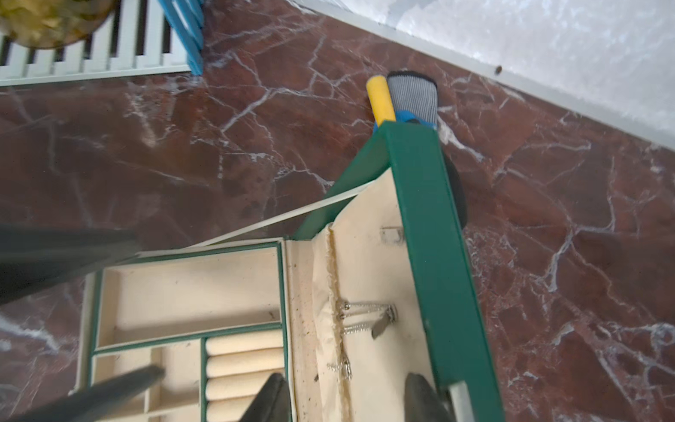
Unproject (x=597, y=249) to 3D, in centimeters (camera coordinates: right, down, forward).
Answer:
(29.9, 4.1, 32.2)

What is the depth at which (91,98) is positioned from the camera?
14.43 inches

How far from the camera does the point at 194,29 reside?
14.51 inches

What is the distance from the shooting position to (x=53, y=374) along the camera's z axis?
0.916 feet

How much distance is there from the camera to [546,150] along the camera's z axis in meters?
0.358

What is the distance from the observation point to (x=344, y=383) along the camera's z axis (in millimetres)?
189

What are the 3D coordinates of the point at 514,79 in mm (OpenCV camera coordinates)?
(250, -172, 406)

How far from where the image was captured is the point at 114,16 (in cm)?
38.1

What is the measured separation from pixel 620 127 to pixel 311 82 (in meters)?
0.408

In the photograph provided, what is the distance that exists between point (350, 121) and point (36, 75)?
37.7 centimetres

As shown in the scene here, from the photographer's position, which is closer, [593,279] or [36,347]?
[36,347]

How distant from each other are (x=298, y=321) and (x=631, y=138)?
0.464 m

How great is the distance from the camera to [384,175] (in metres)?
0.144

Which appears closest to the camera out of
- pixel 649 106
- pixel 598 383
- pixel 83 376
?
pixel 83 376

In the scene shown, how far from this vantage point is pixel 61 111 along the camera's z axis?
36.1cm

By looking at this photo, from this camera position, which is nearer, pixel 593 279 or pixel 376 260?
pixel 376 260

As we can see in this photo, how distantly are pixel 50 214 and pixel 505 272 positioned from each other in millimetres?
503

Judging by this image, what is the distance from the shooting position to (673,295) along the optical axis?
1.012 feet

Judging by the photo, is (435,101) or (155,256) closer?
(155,256)

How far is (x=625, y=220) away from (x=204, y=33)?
572mm

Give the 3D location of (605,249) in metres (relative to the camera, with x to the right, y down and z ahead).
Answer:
(0.308, 0.041, 0.322)

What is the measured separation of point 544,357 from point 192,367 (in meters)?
0.339

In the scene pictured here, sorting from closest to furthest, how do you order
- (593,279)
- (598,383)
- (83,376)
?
(83,376) < (598,383) < (593,279)
